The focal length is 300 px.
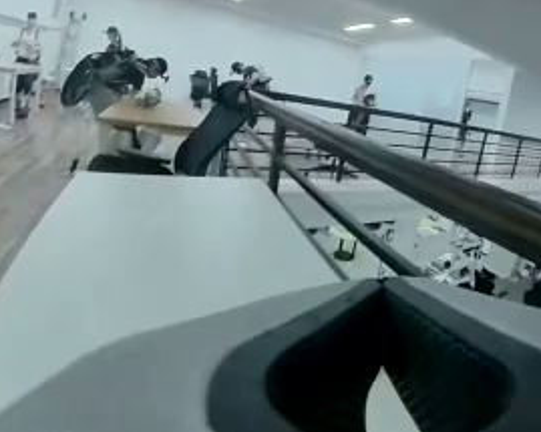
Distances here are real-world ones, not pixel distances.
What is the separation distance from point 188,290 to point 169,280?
4.3 centimetres

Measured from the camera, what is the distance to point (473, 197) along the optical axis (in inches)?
15.63

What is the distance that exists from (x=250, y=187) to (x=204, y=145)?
2.493 feet

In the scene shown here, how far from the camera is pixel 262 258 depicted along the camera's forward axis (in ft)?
2.195

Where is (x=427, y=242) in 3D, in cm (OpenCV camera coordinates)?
(251.4, 53.1, 462.4)

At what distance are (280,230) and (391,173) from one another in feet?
1.052

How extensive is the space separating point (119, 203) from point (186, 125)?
127.5 centimetres

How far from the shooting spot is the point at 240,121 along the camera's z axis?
1544mm

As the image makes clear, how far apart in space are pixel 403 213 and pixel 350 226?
10.744 ft

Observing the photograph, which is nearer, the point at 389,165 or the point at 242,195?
the point at 389,165

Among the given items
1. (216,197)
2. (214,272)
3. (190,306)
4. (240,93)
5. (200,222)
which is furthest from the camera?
(240,93)

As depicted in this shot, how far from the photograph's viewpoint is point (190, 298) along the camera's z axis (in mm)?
545

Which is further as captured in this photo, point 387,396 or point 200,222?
point 200,222

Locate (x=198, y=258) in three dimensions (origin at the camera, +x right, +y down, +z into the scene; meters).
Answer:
(-0.145, 0.085, 0.653)

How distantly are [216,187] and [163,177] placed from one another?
0.604ft

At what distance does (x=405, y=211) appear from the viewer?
371.5 centimetres

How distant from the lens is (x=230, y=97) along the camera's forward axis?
164.1cm

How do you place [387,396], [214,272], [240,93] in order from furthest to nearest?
[240,93] → [214,272] → [387,396]

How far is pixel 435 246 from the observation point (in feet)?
15.480

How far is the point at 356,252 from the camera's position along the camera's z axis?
7406 mm

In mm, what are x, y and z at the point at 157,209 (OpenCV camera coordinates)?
(-290, -9, 828)

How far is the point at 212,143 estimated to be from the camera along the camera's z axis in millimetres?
1614

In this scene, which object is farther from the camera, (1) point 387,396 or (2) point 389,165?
(2) point 389,165
